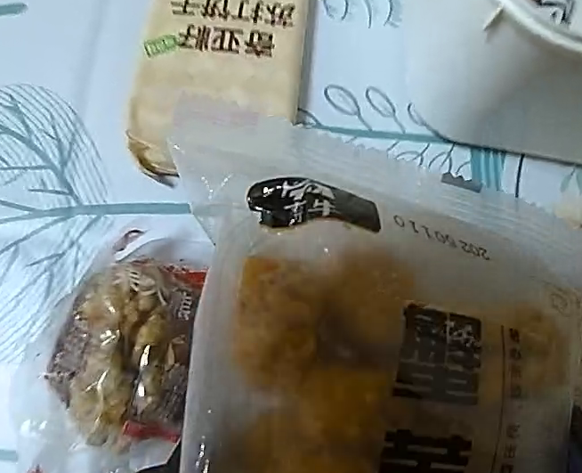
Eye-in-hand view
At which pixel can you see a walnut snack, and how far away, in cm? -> (120, 351), 14.2 centimetres
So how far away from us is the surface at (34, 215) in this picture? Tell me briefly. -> Roughly 17.7 centimetres from the viewpoint.
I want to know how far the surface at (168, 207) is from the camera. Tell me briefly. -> About 18.3 centimetres.
